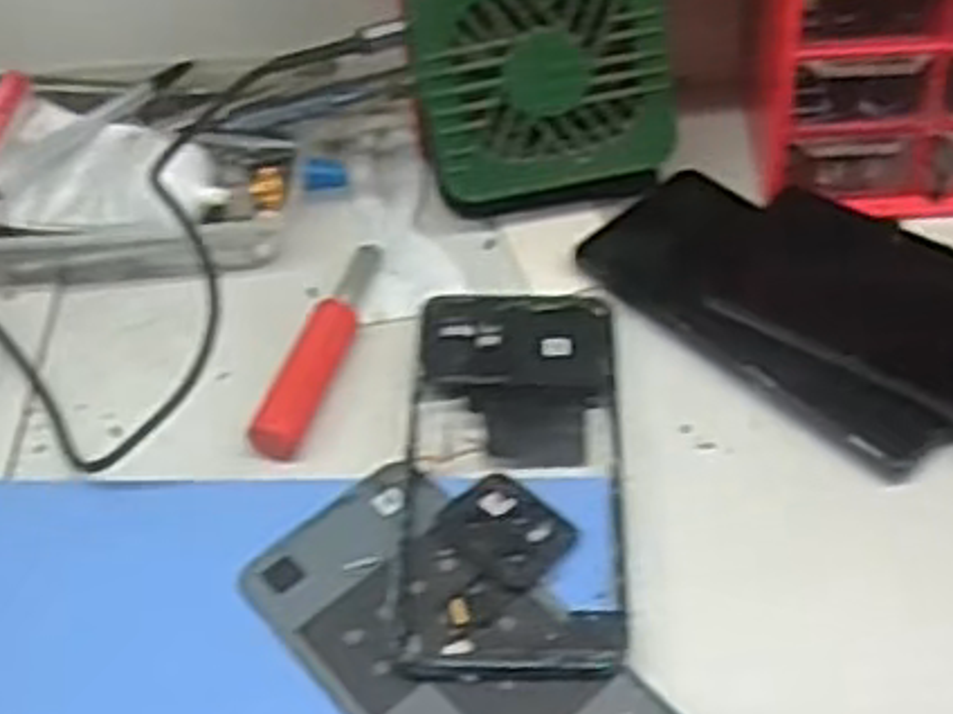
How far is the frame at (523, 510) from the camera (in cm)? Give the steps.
Edges: (509, 295), (506, 678)
Actual size across the view ≈ 13.4 cm
Apparent size = √((509 − 506)² + (678 − 295)²) = 383 px
Focal length ≈ 1290 px
Distance from the camera = focal length × actual size / apparent size = 1290 × 13.4 / 383 = 45.1 cm
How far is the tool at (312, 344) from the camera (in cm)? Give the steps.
Edges: (372, 244), (265, 459)
Actual size across the view ≈ 9.2 cm
Apparent size = √((372 − 265)² + (459 − 244)²) = 240 px
Distance from the camera = focal length × actual size / apparent size = 1290 × 9.2 / 240 = 49.4 cm
